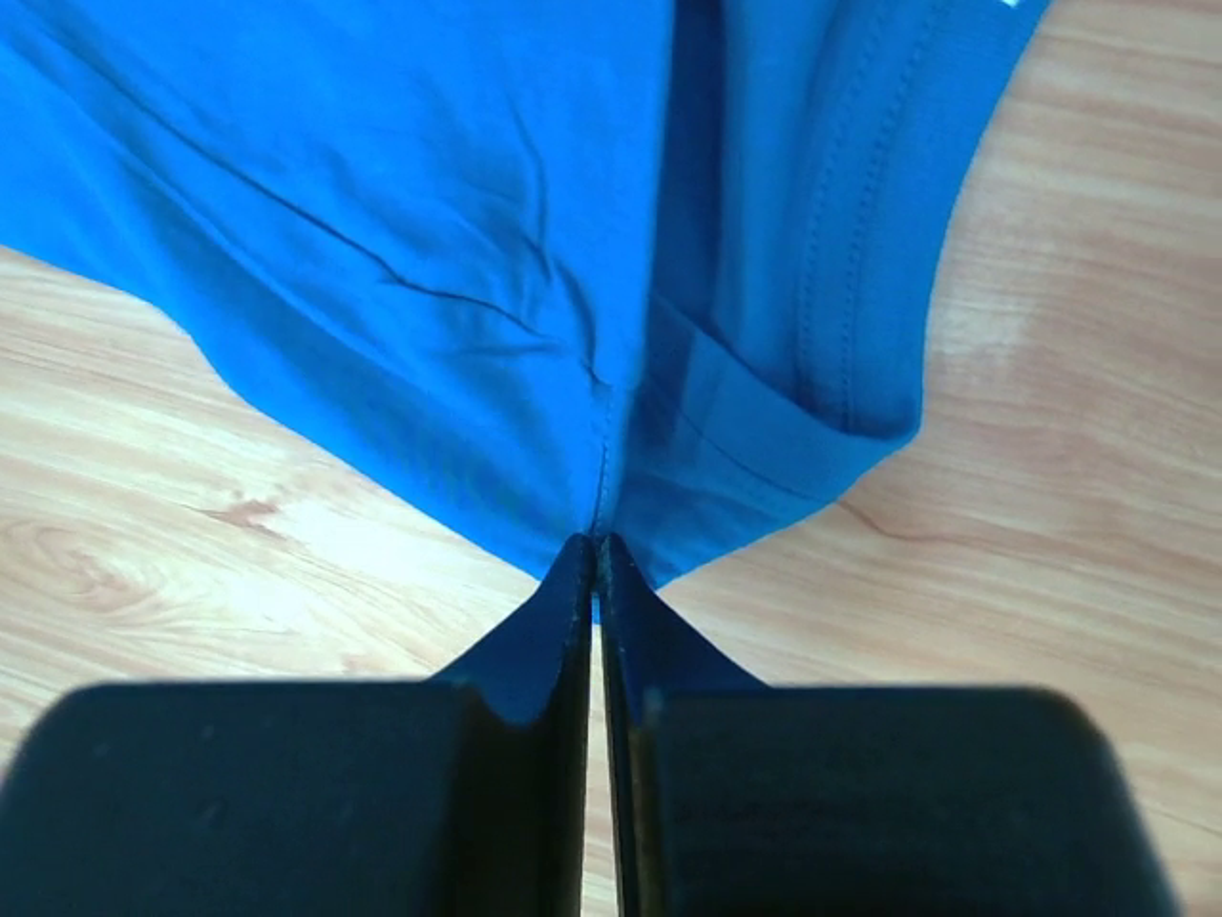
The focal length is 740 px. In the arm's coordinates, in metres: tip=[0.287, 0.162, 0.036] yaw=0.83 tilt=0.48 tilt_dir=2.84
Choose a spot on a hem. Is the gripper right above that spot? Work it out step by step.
Hem: pixel (606, 501)
Going straight down, the gripper lands at: (605, 536)
Offset right in the image ≈ 0.000 m
Offset up in the image ≈ 0.008 m
Image right, in the arm's axes = (cos(yaw), sin(yaw)) = (cos(0.83), sin(0.83)) = (0.675, 0.738)
Image up, in the arm's axes = (-sin(yaw), cos(yaw)) = (-0.738, 0.675)
Move = offset right × image right + offset up × image up = 0.000 × (0.675, 0.738) + 0.008 × (-0.738, 0.675) = (-0.006, 0.005) m
Goal = tip + move = (0.287, 0.162) + (-0.006, 0.005) = (0.281, 0.167) m
Length of the move = √((-0.006)² + 0.005²) = 0.008 m
Lined up (within 0.02 m)? 0.008 < 0.02, so yes
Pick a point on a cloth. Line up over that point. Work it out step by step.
Cloth: pixel (478, 249)
Going straight down, the gripper lands at: (605, 536)
Offset right in the image ≈ -0.028 m
Offset up in the image ≈ 0.057 m
Image right, in the arm's axes = (cos(yaw), sin(yaw)) = (cos(0.83), sin(0.83)) = (0.675, 0.738)
Image up, in the arm's axes = (-sin(yaw), cos(yaw)) = (-0.738, 0.675)
Move = offset right × image right + offset up × image up = -0.028 × (0.675, 0.738) + 0.057 × (-0.738, 0.675) = (-0.061, 0.018) m
Goal = tip + move = (0.287, 0.162) + (-0.061, 0.018) = (0.226, 0.180) m
Length of the move = √((-0.061)² + 0.018²) = 0.064 m
Already lined up (within 0.02 m)? 0.064 ≥ 0.02, so no
